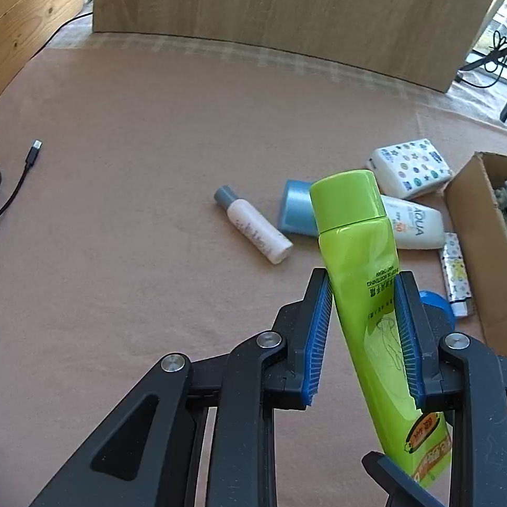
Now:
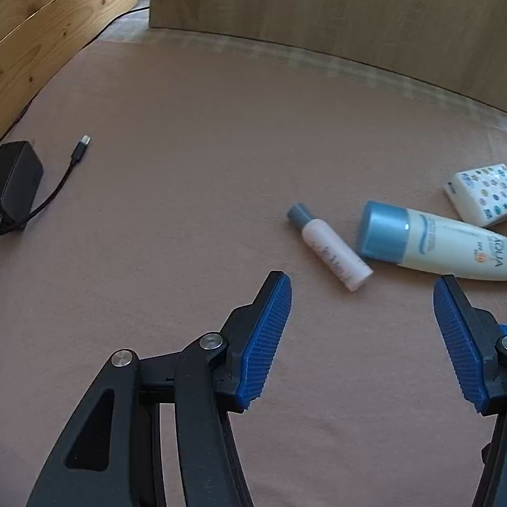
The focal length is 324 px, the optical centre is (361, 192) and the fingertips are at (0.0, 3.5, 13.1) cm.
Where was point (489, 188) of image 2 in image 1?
[409, 161]
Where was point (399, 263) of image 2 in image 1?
[318, 236]
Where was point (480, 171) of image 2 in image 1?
[401, 146]
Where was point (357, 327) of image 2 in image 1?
[281, 297]
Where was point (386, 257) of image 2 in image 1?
[305, 230]
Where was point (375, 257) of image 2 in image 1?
[294, 231]
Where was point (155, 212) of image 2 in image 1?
[100, 205]
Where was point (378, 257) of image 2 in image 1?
[297, 231]
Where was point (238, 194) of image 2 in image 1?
[172, 182]
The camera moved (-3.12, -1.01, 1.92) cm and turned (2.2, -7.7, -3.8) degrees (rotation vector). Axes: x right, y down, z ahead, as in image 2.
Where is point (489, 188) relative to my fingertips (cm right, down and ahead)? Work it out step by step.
Same point in image 1: (409, 161)
Lens distortion: too large to triangulate
Estimated depth ≈ 30.2 cm
Right of the camera ≈ 12.6 cm
Down from the camera ≈ -0.4 cm
From the fingertips = (right, down, depth) − fingertips = (12.6, -0.4, 30.2) − (0.0, 3.5, 13.1) = (12.6, -3.9, 17.1) cm
If I closed now, would that point be between the fingertips? no
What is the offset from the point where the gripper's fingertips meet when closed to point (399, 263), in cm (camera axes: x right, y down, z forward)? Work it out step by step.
Same point in image 1: (318, 236)
Lens distortion: small
Without the rotation = (318, 236) rotated by (-2.2, 7.7, 3.8) degrees = (358, 247)
Disparity in x = 358 − 399 = -41 px
Pixels from centre = 358 − 361 = -3 px
Depth = (focal length × move right − pixels from centre × move ahead) / disparity = (324 × (-3.12) − (-3) × 1.92) / (-41) = (-1010.88 − (-5.76)) / (-41) = -1005.12 / (-41) = 24.5 cm
Right of the camera ≈ 2.9 cm
Down from the camera ≈ 5.5 cm
From the fingertips = (right, down, depth) − fingertips = (2.9, 5.5, 24.5) − (0.0, 3.5, 13.1) = (2.9, 2.0, 11.4) cm
If I closed now, would that point be between the fingertips? no
